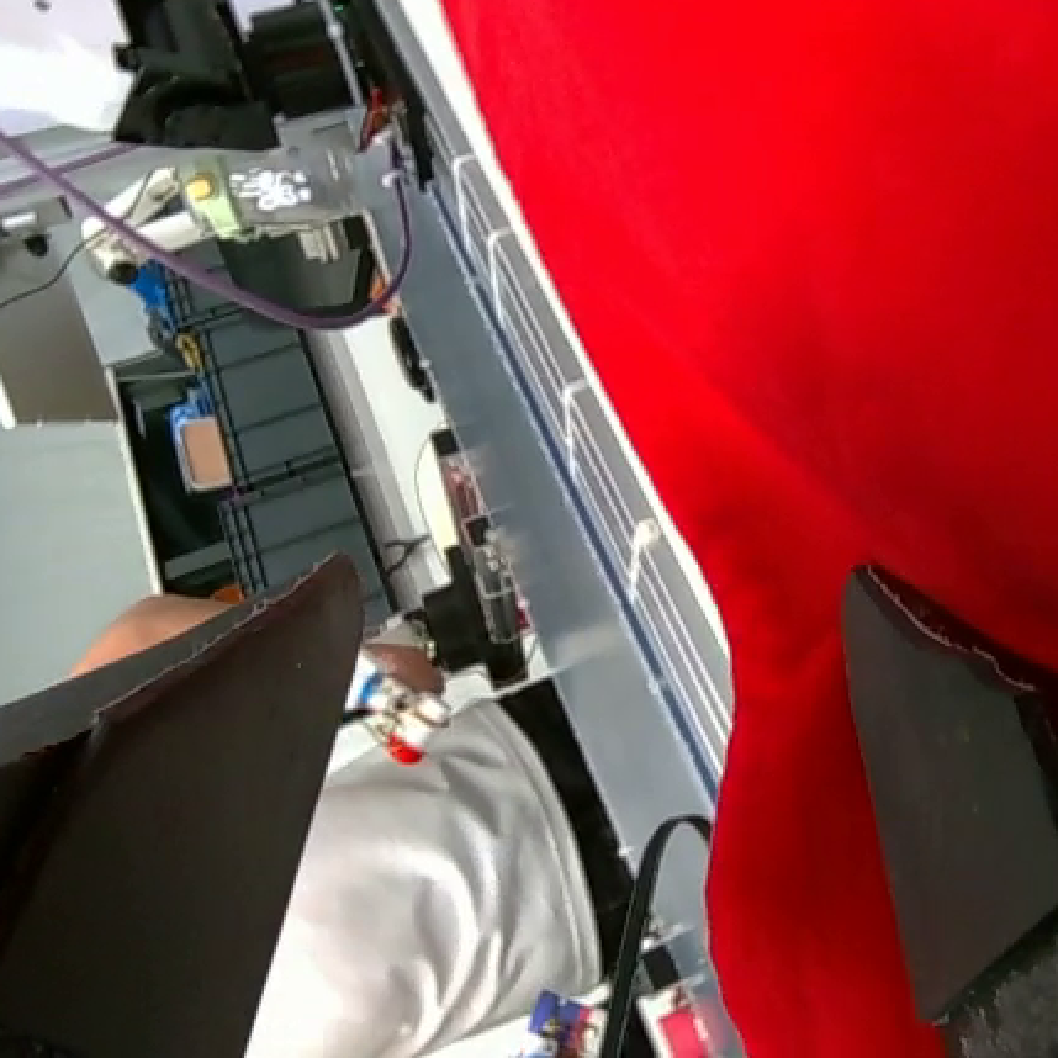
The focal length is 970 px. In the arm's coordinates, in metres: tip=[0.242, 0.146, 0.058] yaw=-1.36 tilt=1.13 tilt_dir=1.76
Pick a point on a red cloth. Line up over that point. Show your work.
Red cloth: pixel (960, 245)
Where the gripper would land: (845, 495)
Error right in the image: about 0.006 m
Error up in the image: about 0.055 m
Image right, in the arm's axes = (cos(yaw), sin(yaw)) = (cos(-1.36), sin(-1.36)) = (0.209, -0.978)
Image up, in the arm's axes = (-sin(yaw), cos(yaw)) = (0.978, 0.209)
Move = error right * image right + error up * image up = 0.006 * (0.209, -0.978) + 0.055 * (0.978, 0.209) = (0.055, 0.006) m
Target = tip + move = (0.242, 0.146) + (0.055, 0.006) = (0.297, 0.152) m
Distance to move = sqrt(0.055^2 + 0.006^2) = 0.055 m
Already lined up (within 0.02 m)? 0.055 >= 0.02, so no
